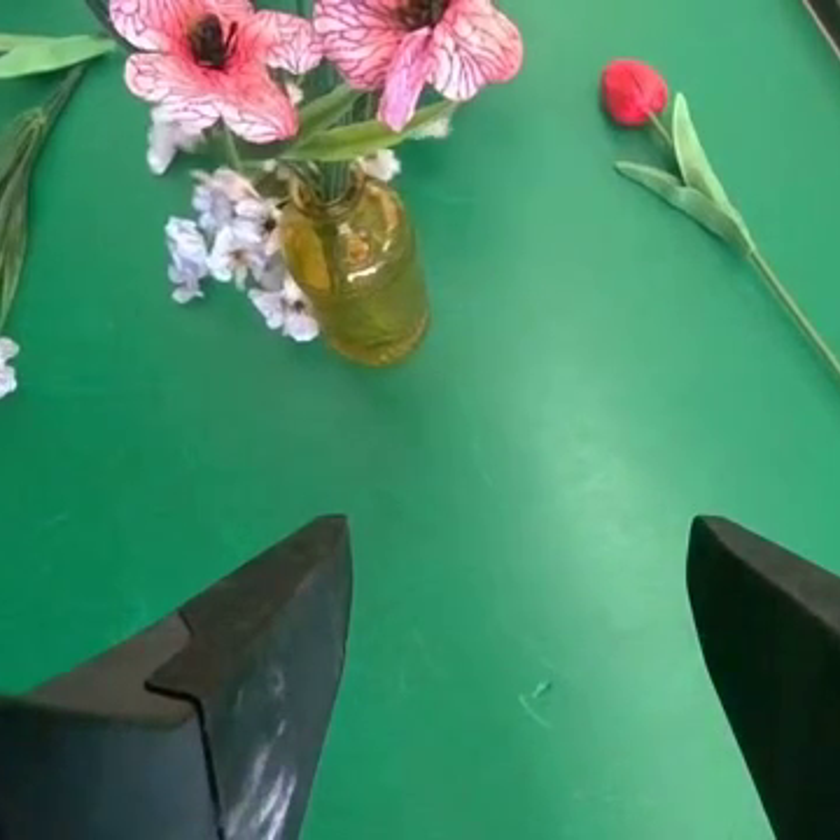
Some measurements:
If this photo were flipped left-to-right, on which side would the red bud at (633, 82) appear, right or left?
left
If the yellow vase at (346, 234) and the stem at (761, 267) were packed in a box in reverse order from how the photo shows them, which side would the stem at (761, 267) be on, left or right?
left
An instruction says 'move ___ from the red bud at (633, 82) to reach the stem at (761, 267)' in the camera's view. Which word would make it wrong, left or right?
left
